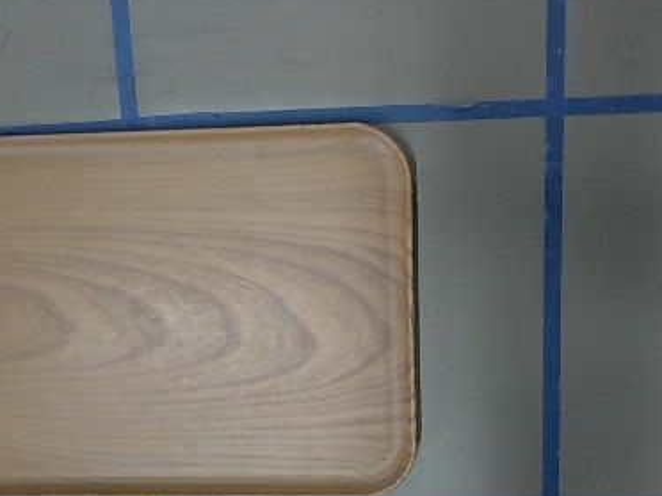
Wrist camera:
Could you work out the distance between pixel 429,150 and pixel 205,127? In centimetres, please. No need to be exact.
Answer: roughly 13 centimetres
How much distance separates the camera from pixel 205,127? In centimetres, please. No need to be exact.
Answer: The depth is 48 centimetres.
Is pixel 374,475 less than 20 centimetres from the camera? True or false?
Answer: False.
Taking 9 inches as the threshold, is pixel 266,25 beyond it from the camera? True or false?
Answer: True.
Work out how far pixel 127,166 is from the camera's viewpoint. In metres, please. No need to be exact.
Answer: 0.48 metres or so.
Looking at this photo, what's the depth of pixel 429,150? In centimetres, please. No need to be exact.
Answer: Looks like 47 centimetres.
